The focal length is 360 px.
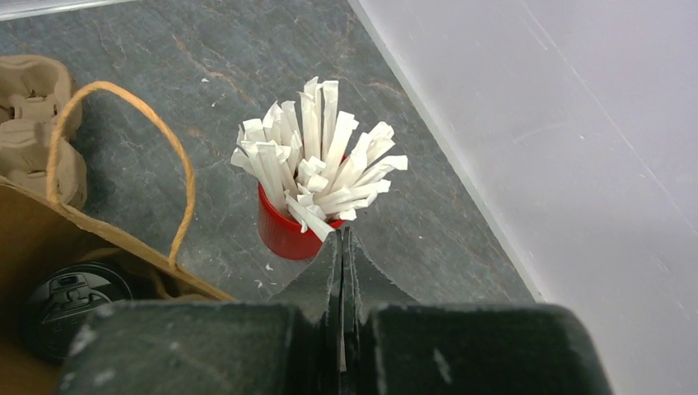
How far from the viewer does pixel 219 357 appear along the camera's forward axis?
31 mm

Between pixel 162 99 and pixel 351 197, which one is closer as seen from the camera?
pixel 351 197

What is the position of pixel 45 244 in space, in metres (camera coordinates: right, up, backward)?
(-0.272, -0.042, -0.318)

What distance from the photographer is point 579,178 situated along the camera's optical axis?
0.460 metres

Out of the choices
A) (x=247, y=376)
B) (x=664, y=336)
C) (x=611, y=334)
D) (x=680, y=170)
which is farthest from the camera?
(x=611, y=334)

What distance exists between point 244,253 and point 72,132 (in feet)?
0.859

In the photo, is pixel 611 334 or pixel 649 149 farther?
pixel 611 334

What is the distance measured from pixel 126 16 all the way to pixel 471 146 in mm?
606

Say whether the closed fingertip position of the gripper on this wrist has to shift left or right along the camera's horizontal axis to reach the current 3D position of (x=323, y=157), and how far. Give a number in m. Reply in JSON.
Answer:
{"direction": "left", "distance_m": 0.022}

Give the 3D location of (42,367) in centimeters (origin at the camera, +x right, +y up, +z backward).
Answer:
(-25.6, -14.2, -29.7)

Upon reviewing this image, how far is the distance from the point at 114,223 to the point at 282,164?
0.929 ft

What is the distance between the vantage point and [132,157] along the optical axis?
0.492m

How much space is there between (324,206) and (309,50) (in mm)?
409

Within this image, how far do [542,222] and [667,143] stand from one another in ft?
0.643

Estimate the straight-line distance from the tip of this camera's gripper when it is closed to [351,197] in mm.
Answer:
178

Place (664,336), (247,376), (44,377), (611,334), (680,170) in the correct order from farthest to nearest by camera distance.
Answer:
(611,334) > (664,336) > (680,170) > (44,377) > (247,376)

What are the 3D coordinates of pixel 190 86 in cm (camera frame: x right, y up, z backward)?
(-24.4, 17.5, -55.2)

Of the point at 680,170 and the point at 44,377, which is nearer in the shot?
the point at 44,377

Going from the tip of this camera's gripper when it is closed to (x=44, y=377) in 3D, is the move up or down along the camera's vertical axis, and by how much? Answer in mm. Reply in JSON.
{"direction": "down", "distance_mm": 127}

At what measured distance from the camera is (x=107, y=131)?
497mm

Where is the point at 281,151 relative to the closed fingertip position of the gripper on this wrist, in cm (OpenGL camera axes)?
(-5.7, 5.8, -16.6)

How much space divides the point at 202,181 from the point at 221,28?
0.287 metres

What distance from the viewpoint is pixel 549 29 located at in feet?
1.406

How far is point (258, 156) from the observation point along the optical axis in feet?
0.973

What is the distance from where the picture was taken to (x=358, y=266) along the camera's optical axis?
0.338ft

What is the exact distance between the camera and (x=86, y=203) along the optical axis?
45.7 cm

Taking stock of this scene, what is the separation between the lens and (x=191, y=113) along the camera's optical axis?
53.6 centimetres
